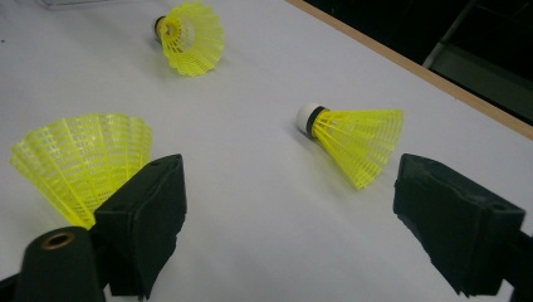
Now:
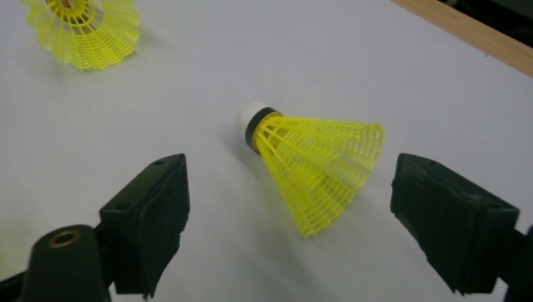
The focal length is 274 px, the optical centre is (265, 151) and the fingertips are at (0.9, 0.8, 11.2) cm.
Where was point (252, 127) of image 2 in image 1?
[311, 120]
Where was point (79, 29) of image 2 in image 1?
[175, 49]
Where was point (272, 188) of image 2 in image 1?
[325, 164]
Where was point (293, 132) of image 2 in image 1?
[340, 123]
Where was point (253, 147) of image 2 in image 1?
[311, 136]
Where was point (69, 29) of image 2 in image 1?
[169, 48]
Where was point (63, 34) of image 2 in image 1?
[169, 50]
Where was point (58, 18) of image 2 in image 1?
[166, 39]
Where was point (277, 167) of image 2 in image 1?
[332, 146]
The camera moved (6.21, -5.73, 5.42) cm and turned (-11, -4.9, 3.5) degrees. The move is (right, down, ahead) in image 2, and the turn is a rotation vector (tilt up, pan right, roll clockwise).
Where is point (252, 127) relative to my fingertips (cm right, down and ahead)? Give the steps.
In image 1: (311, 120)
Lens distortion: small
Corrected for the turn = (311, 120) rotated by (11, 4.9, -3.5) degrees = (334, 60)
Disparity in x = 334 − 252 = 82 px
Pixels from centre = 334 − 265 = 69 px
Depth = (focal length × move right − pixels from centre × move ahead) / disparity = (274 × 6.21 − 69 × 5.42) / 82 = (1701.54 − 373.98) / 82 = 1327.56 / 82 = 16.2 cm
Right of the camera = (x − centre x) × depth / focal length = (252 − 265) × 16.2 / 274 = -0.8 cm
Down from the camera = (y − centre y) × depth / focal length = (127 − 151) × 16.2 / 274 = -1.4 cm
From the fingertips = (right, down, depth) − fingertips = (-0.8, -1.4, 16.2) − (0.9, 0.8, 11.2) = (-1.7, -2.2, 5.0) cm
Would the fingertips close on that exact spot? no
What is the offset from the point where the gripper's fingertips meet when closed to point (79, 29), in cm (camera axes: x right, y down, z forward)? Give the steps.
In image 1: (175, 49)
Lens distortion: small
Corrected for the turn = (175, 49) rotated by (11, 4.9, -3.5) degrees = (185, -7)
Disparity in x = 185 − 79 = 106 px
Pixels from centre = 185 − 265 = -80 px
Depth = (focal length × move right − pixels from centre × move ahead) / disparity = (274 × 6.21 − (-80) × 5.42) / 106 = (1701.54 − (-433.6)) / 106 = 2135.14 / 106 = 20.1 cm
Right of the camera ≈ -13.8 cm
Down from the camera ≈ -9.1 cm
From the fingertips = (right, down, depth) − fingertips = (-13.8, -9.1, 20.1) − (0.9, 0.8, 11.2) = (-14.7, -9.9, 8.9) cm
Would the fingertips close on that exact spot? no
